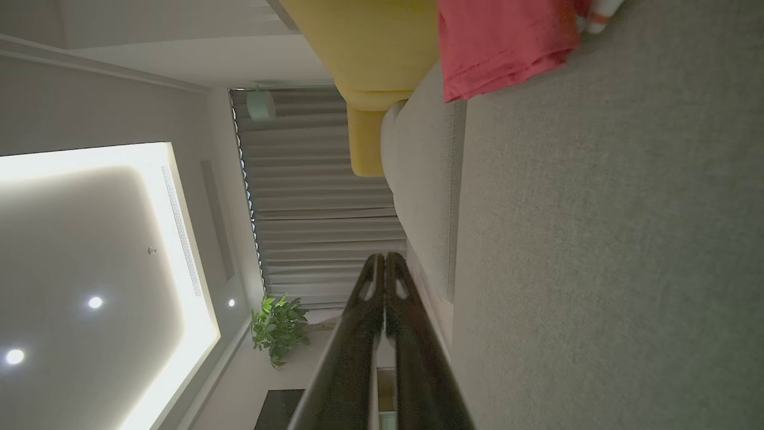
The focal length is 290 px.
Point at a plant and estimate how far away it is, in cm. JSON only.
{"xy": [279, 321], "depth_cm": 331.4}
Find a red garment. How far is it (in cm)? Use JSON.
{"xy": [508, 37], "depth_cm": 16.6}
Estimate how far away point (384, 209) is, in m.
3.728
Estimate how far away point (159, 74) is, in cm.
232.3
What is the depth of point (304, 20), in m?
0.539
